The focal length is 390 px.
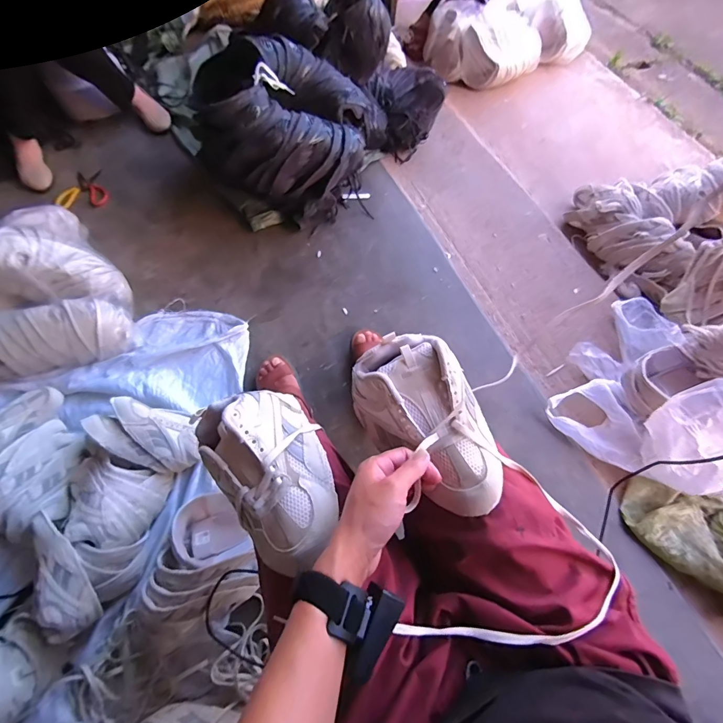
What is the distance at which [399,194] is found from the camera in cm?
122.3

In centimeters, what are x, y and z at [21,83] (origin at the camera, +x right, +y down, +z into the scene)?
(-102.3, -83.8, 116.0)

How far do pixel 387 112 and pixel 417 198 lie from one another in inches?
11.02

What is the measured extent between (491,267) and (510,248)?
0.100 meters

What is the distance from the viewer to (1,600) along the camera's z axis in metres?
0.712

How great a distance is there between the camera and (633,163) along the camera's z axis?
54.41 inches

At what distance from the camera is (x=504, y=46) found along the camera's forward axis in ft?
4.543

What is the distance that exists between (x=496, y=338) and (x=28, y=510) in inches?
42.22

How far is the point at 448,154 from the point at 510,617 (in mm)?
1370

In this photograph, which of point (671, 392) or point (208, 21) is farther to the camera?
point (208, 21)

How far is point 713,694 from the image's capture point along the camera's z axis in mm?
684

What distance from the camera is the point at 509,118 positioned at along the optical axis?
145.1cm

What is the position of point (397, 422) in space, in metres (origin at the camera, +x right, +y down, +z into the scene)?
(0.040, 0.066, 0.422)

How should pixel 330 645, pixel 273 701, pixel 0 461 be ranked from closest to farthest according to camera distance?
pixel 273 701, pixel 330 645, pixel 0 461

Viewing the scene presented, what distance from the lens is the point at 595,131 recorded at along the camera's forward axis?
1.462 metres

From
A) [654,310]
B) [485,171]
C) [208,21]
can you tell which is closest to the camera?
[654,310]

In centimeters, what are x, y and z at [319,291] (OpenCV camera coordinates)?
(-11.7, -19.6, 107.3)

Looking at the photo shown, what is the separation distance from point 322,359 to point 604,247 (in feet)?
2.915

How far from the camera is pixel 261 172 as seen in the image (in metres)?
0.984

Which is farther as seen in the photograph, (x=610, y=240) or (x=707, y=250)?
(x=610, y=240)

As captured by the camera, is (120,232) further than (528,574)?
Yes

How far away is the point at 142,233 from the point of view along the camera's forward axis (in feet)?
3.707

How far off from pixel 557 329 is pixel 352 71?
0.910 meters
